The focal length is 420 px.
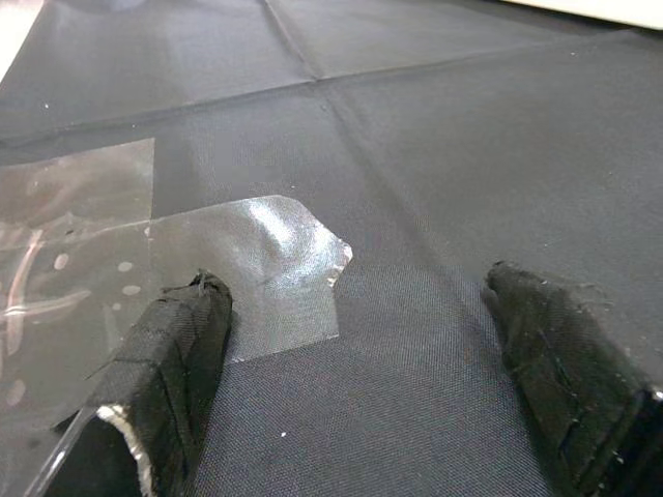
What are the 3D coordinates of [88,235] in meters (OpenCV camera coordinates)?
(-0.075, -0.004, 0.129)

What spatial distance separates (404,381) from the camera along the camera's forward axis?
0.316 ft

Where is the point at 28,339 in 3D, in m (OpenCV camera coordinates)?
(-0.076, 0.022, 0.105)

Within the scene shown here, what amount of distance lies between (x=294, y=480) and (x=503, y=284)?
6.0cm

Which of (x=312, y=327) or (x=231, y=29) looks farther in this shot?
(x=231, y=29)

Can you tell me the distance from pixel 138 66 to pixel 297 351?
0.589 feet

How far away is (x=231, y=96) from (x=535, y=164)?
0.127 metres

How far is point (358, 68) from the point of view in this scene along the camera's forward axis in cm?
20.0

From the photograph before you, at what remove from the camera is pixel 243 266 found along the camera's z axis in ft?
0.393

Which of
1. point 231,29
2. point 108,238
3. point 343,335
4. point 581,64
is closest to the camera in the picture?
point 343,335

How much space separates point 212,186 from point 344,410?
0.088 meters

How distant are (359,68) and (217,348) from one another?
0.515 feet

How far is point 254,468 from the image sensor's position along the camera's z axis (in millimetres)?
84

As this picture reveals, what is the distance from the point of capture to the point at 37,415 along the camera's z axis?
0.090m

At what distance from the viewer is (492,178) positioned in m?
0.145

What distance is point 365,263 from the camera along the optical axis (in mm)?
121

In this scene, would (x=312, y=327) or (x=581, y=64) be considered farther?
(x=581, y=64)

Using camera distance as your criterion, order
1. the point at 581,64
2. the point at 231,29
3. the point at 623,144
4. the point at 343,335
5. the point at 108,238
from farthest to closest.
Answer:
the point at 231,29
the point at 581,64
the point at 623,144
the point at 108,238
the point at 343,335

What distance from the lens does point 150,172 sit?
0.493ft

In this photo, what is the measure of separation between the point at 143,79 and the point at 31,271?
4.62 inches

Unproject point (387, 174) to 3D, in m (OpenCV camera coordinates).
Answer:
(0.018, -0.026, 0.147)

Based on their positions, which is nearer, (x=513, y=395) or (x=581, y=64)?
(x=513, y=395)

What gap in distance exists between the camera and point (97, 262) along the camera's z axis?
0.398 feet
